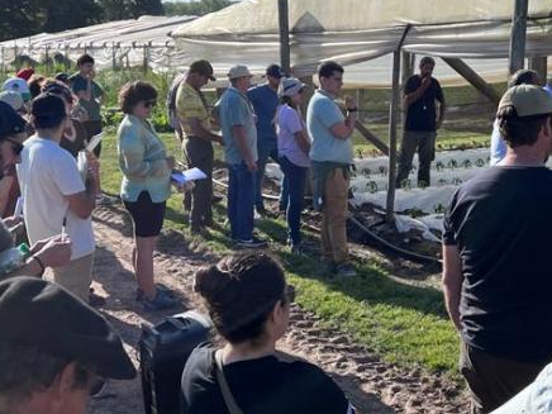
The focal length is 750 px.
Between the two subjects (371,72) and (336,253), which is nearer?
(336,253)

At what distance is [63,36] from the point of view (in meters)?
33.7

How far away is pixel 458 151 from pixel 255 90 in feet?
15.4

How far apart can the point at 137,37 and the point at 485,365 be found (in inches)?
868

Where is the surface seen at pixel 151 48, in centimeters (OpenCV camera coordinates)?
(-349, -452, 2238)

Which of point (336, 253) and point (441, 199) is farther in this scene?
point (441, 199)

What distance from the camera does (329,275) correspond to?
713cm

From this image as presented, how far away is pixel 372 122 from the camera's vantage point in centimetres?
1877

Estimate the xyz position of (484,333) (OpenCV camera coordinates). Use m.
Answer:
(0.82, 0.50, 2.86)

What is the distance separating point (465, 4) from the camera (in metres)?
6.14

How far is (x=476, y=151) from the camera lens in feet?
40.2

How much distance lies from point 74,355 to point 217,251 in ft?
22.0

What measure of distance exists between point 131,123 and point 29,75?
4.75 metres

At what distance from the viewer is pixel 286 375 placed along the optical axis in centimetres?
197

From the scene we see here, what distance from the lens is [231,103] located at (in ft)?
25.4

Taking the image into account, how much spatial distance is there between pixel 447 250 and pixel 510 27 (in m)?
3.13

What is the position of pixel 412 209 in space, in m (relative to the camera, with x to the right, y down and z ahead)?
(1.60, 0.03, 8.63)

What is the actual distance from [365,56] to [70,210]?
3.80 metres

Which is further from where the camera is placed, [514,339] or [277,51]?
[277,51]

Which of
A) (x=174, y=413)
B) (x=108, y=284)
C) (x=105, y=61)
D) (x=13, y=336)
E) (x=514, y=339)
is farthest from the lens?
(x=105, y=61)

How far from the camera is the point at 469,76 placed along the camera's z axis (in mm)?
7102

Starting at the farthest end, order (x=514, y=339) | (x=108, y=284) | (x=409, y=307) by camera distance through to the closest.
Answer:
(x=108, y=284), (x=409, y=307), (x=514, y=339)

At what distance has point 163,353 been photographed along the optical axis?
170 inches
